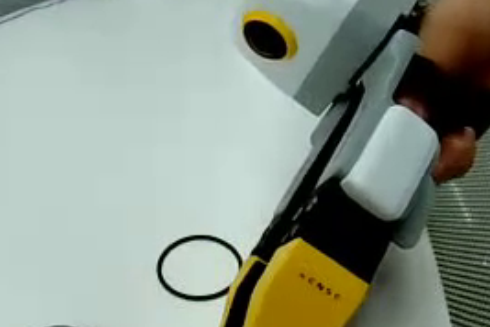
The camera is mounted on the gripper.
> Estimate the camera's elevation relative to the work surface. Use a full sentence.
The camera is 14.7 centimeters above the work surface.
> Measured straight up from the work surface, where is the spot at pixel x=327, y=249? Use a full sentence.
Measured up from the work surface, the spot at pixel x=327, y=249 is at 6.4 centimeters.
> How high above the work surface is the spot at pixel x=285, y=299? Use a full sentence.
Measured up from the work surface, the spot at pixel x=285, y=299 is at 5.3 centimeters.
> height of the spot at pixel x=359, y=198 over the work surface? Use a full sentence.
The spot at pixel x=359, y=198 is 7.7 centimeters above the work surface.
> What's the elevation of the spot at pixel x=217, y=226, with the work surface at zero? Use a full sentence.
The spot at pixel x=217, y=226 is 0.0 centimeters above the work surface.
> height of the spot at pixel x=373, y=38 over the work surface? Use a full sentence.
Relative to the work surface, the height of the spot at pixel x=373, y=38 is 11.5 centimeters.
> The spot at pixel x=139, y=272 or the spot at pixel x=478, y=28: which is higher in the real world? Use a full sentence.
The one that's higher is the spot at pixel x=478, y=28.
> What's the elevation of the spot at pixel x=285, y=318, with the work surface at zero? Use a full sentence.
The spot at pixel x=285, y=318 is 4.8 centimeters above the work surface.
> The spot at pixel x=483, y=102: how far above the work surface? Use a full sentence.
Measured up from the work surface, the spot at pixel x=483, y=102 is at 8.8 centimeters.
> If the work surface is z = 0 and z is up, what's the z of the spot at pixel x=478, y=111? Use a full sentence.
Measured up from the work surface, the spot at pixel x=478, y=111 is at 8.3 centimeters.
